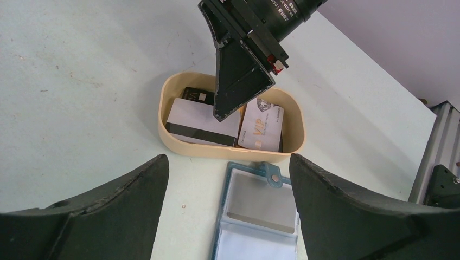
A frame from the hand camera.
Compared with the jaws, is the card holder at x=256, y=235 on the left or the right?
right
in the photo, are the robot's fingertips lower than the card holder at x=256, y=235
no
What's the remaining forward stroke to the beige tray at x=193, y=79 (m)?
approx. 0.171 m
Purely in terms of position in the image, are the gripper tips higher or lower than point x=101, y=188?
higher
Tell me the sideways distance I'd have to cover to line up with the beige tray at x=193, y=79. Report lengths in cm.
4.8 cm to the left
